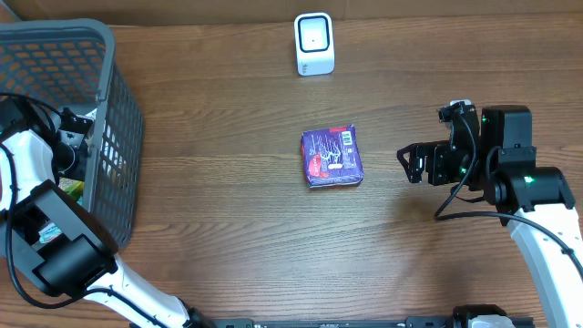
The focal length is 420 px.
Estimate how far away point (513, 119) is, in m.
0.536
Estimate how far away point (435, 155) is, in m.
0.652
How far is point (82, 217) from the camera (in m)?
0.511
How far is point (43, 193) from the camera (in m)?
0.486
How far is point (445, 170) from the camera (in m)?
0.663
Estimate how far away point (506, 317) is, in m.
0.665
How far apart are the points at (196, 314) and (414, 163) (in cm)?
44.3
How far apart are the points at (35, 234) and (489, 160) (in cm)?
61.5
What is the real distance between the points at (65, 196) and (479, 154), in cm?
56.8
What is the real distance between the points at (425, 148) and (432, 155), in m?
0.020
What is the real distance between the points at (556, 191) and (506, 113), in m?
0.114
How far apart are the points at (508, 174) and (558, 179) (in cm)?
5.7
